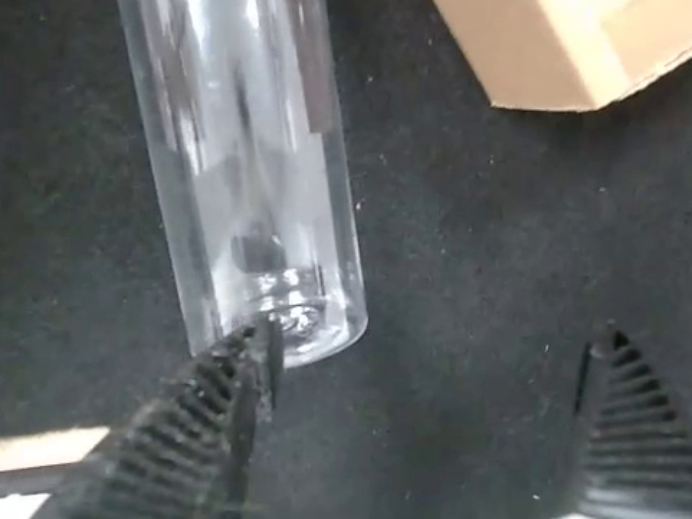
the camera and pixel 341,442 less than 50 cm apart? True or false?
true
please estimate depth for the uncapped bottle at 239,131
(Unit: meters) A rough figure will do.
~0.13 m
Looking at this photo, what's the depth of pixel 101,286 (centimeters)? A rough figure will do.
~17 cm
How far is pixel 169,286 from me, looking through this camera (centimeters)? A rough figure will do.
~17 cm
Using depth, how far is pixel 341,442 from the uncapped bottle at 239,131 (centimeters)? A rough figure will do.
~10 cm
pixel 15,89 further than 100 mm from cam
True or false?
true
